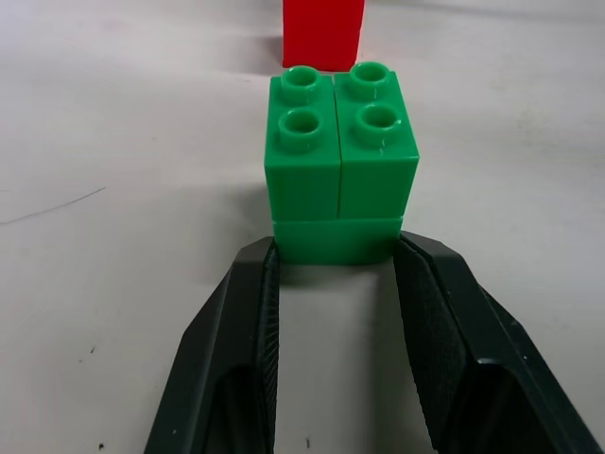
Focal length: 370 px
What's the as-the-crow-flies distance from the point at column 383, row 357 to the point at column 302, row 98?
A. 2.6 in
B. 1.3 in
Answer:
A
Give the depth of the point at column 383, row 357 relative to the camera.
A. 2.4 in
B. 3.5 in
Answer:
B
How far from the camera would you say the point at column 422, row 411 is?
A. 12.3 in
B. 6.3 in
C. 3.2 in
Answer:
C
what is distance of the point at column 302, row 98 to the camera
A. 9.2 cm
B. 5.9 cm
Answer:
A
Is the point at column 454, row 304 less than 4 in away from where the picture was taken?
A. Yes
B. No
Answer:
A
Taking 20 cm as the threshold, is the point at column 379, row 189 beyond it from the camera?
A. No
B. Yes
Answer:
A
